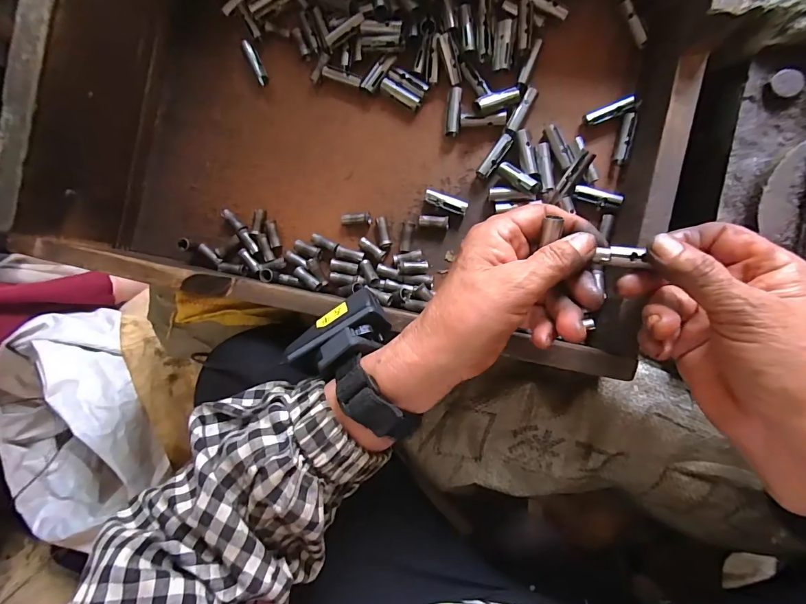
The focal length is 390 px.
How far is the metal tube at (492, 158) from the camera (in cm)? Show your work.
Edges: (511, 134), (480, 177)
True size ≈ 4.3 cm
Size in pixels = sqrt((511 - 480)^2 + (177 - 134)^2) = 53 px
Distance from the camera = focal length * true size / size in pixels = 390 * 4.3 / 53 = 31.6 cm
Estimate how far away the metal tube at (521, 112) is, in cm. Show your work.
Edges: (534, 87), (510, 131)
True size ≈ 4.1 cm
Size in pixels = sqrt((534 - 510)^2 + (131 - 87)^2) = 50 px
Distance from the camera = focal length * true size / size in pixels = 390 * 4.1 / 50 = 32.0 cm
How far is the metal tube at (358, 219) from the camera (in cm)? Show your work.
Edges: (340, 219), (372, 218)
True size ≈ 2.7 cm
Size in pixels = sqrt((372 - 340)^2 + (219 - 218)^2) = 32 px
Distance from the camera = focal length * true size / size in pixels = 390 * 2.7 / 32 = 32.9 cm
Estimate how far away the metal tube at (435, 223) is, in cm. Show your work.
Edges: (417, 221), (448, 222)
True size ≈ 2.6 cm
Size in pixels = sqrt((448 - 417)^2 + (222 - 221)^2) = 31 px
Distance from the camera = focal length * true size / size in pixels = 390 * 2.6 / 31 = 32.7 cm
